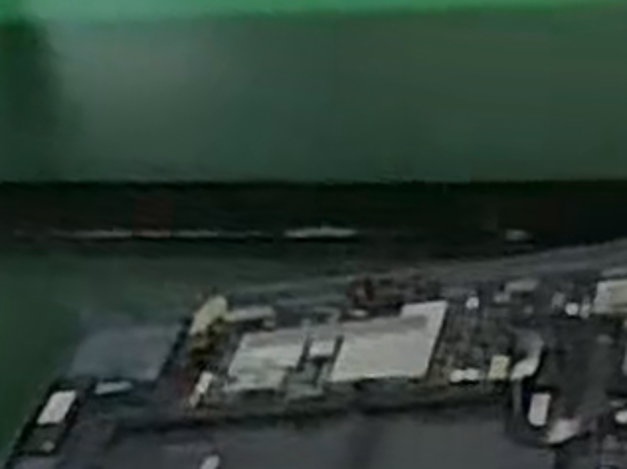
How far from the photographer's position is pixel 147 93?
3.922 ft

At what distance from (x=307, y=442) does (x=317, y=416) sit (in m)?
0.01

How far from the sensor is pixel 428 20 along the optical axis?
1241 millimetres

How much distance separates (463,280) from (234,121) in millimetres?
708

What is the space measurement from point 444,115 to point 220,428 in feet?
2.52

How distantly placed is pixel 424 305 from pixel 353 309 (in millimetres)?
30

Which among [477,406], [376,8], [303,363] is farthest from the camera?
[376,8]

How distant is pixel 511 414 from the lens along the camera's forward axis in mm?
483

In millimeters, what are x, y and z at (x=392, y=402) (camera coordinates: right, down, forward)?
(28, 58, 510)

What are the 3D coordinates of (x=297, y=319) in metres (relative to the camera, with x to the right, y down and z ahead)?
(-0.006, 0.032, 0.567)

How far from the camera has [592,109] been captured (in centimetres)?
128.0

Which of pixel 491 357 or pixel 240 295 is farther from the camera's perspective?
pixel 240 295

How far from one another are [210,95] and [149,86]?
5.4 cm

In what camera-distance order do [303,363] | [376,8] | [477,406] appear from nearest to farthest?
[477,406] → [303,363] → [376,8]

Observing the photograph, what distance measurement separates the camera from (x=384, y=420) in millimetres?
505

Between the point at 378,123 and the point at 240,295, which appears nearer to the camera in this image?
the point at 240,295

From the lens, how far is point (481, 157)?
4.192 feet

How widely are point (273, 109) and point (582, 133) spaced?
276 millimetres

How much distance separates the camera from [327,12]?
121.5 centimetres

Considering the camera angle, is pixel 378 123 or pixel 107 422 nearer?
pixel 107 422

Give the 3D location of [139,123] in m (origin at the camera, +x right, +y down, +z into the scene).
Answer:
(-0.140, -0.090, 1.202)

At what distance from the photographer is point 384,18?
1.23 metres

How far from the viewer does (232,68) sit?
121.4 centimetres
